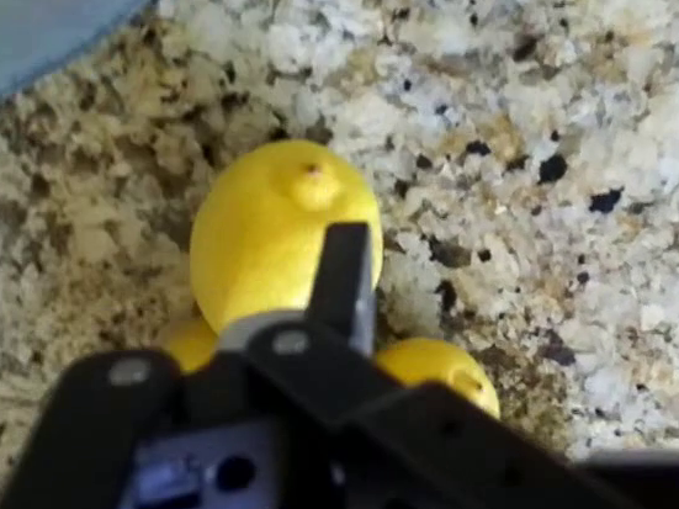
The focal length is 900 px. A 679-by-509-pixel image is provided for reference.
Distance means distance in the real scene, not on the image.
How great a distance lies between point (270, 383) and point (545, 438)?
0.259 meters

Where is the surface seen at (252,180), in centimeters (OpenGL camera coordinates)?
(-2.6, 2.2, -27.4)

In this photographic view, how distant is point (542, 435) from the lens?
348mm

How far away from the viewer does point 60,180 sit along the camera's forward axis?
0.337m

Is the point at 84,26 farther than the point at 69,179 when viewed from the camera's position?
No

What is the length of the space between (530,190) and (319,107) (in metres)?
0.078

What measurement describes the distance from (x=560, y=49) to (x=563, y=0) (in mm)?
16

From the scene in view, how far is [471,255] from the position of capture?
0.322 meters

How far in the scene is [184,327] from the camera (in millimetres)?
327

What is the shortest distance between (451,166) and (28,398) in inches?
7.65

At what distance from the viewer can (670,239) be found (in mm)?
306

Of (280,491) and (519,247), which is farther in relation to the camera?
(519,247)

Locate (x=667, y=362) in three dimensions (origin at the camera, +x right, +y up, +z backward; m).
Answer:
(0.121, -0.040, -0.326)

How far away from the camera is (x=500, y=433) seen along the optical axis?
3.61 inches

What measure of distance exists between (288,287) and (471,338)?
3.67 inches

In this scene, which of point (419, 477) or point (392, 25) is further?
point (392, 25)

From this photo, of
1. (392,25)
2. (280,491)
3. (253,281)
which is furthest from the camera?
(392,25)

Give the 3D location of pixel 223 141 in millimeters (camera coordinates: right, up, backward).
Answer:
(-40, 40, -320)

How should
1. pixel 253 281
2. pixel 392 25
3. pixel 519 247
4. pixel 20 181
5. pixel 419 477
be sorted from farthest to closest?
pixel 20 181 → pixel 519 247 → pixel 392 25 → pixel 253 281 → pixel 419 477

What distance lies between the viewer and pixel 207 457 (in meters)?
0.117

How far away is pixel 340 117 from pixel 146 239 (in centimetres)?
8.7

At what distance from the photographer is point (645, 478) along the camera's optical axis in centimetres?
9.3

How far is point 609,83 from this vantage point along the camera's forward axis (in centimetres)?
28.7
